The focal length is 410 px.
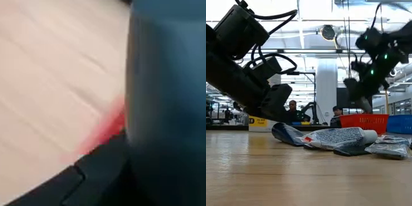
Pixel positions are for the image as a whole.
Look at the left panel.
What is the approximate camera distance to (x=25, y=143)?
8.62 inches

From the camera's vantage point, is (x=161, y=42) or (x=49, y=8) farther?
(x=49, y=8)

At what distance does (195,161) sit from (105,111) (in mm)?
158

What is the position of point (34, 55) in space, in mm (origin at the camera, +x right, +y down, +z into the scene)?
(-37, -27, 245)

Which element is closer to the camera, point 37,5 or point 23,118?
point 23,118

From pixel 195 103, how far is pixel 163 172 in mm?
15

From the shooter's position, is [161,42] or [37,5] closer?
[161,42]

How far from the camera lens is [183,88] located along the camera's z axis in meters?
0.07

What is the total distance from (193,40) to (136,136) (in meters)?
0.02

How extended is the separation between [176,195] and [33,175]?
14.5 centimetres

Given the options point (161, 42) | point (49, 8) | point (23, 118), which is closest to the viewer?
point (161, 42)

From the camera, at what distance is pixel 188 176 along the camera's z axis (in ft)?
0.23

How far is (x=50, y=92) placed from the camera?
233mm

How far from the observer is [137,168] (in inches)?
3.16

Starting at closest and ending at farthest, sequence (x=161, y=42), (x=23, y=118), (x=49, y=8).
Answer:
(x=161, y=42)
(x=23, y=118)
(x=49, y=8)

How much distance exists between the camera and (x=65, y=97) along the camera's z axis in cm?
23.1

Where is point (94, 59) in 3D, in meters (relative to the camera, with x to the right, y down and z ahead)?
(-0.004, -0.025, 0.242)

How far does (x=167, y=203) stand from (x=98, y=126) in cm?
14.7

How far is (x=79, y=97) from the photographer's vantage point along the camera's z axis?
23.1 centimetres

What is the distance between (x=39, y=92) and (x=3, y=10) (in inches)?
2.46

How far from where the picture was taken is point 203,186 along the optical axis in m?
0.07

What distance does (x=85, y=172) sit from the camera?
0.08 m

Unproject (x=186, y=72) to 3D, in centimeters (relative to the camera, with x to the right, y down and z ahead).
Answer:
(1.4, -0.5, 6.7)
